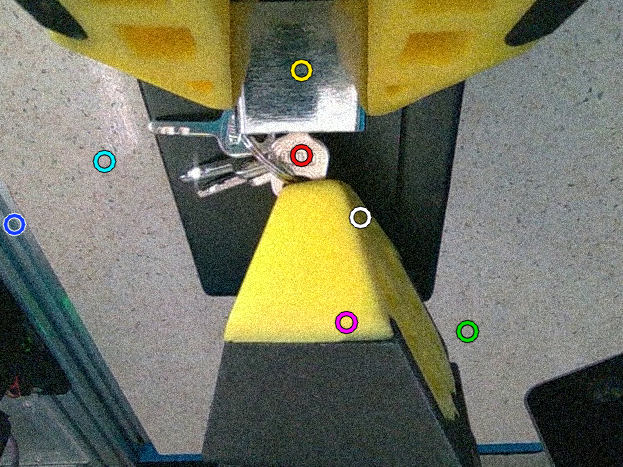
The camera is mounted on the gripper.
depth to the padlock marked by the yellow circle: 8.4 centimeters
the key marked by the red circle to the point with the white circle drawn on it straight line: 2.1 centimeters
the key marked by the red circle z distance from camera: 9.9 centimeters
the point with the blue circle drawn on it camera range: 35.6 centimeters
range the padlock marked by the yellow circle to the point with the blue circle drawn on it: 37.7 centimeters
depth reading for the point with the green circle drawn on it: 43.8 centimeters
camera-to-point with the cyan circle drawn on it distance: 31.3 centimeters
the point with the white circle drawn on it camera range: 9.3 centimeters
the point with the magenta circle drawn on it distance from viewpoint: 7.9 centimeters
